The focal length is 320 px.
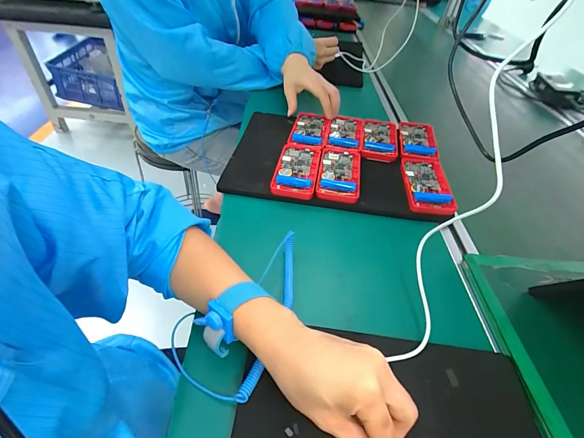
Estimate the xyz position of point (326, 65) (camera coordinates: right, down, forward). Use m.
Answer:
(0.089, -0.392, 0.808)

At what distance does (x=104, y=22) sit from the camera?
4.080 feet

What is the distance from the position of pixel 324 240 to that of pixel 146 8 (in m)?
0.549

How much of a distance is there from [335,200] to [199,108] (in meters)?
0.567

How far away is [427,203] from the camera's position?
0.447m

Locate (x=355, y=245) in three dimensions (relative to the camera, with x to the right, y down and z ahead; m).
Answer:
(0.094, 0.040, 0.467)

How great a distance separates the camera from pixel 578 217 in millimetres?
964

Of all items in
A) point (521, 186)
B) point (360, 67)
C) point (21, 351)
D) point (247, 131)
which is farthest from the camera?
point (521, 186)

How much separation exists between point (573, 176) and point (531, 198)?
0.117 m

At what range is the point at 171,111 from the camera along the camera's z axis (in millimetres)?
808

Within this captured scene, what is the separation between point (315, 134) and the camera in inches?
22.17

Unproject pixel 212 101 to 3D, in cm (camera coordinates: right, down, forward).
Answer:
(-20.8, -31.1, 83.1)

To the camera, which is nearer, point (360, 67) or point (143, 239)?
point (143, 239)

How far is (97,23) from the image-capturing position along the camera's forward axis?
49.49 inches

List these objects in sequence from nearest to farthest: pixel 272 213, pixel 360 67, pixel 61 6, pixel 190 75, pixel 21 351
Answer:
pixel 21 351, pixel 272 213, pixel 190 75, pixel 360 67, pixel 61 6

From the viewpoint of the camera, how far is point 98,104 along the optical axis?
1.766 metres

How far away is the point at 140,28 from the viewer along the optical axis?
625 millimetres

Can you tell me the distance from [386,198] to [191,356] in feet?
1.078

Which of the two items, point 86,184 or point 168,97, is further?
point 168,97

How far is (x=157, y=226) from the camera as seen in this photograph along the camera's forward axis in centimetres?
29.6

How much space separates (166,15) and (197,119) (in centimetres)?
25.5

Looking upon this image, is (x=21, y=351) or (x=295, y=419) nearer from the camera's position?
(x=21, y=351)

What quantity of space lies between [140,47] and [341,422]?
2.575ft
